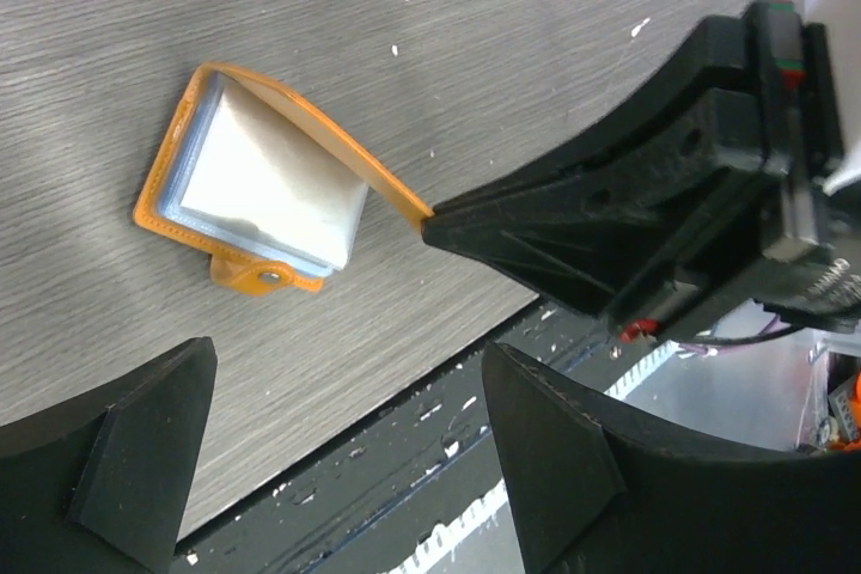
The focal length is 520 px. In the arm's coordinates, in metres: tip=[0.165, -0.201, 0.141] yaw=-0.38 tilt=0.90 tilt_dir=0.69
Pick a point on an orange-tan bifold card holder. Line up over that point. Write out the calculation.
Orange-tan bifold card holder: pixel (262, 176)
Where the gripper would land: (216, 302)
Gap right in the picture ≈ 0.012 m
Gap up in the picture ≈ 0.059 m
Picture right, in the arm's axes = (cos(yaw), sin(yaw)) = (cos(-0.38), sin(-0.38)) = (0.929, -0.371)
Picture up, in the arm's axes = (-sin(yaw), cos(yaw)) = (0.371, 0.929)
Move = gap right * picture right + gap up * picture up = 0.012 * (0.929, -0.371) + 0.059 * (0.371, 0.929) = (0.033, 0.050) m
New position = tip + move = (0.165, -0.201) + (0.033, 0.050) = (0.198, -0.151) m
Distance to move = sqrt(0.033^2 + 0.050^2) = 0.060 m
Lined up before moving (within 0.02 m)? 0.060 >= 0.02, so no
